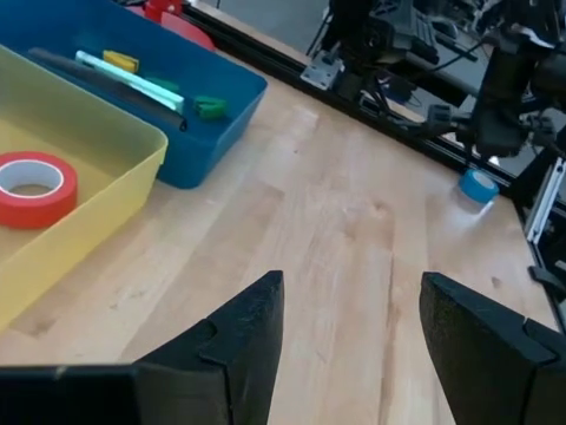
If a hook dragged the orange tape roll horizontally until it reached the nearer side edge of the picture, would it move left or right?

left

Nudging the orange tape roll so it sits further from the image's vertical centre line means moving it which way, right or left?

left

